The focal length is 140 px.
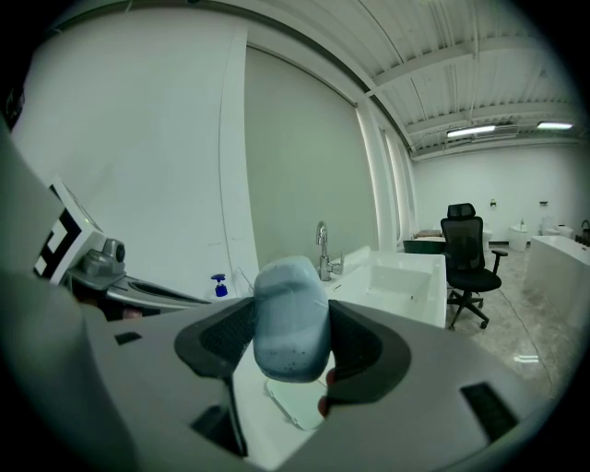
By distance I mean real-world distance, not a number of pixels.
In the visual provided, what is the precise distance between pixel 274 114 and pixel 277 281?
3.246 ft

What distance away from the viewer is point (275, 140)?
71.2cm

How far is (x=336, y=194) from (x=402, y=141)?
3.228m

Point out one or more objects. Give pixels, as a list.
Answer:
- empty translucent soap dish (298,402)

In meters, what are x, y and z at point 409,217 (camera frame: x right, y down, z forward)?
(2.002, -0.295, 2.017)

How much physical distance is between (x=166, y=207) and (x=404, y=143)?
436.2 centimetres

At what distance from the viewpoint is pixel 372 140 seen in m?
1.405

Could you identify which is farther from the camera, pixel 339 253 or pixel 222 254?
pixel 339 253

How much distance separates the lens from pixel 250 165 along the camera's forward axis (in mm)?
631

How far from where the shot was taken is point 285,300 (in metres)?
0.080

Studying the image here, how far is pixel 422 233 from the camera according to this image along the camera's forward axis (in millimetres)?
2308

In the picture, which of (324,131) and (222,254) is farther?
(324,131)

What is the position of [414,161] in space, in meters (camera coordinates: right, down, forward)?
(3.144, -1.900, 2.750)

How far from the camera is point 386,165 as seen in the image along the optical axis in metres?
1.416

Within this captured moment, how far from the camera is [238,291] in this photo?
1.391ft

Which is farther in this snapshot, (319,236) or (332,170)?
(332,170)

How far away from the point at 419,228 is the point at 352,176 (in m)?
3.113

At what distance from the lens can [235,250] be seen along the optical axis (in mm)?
425
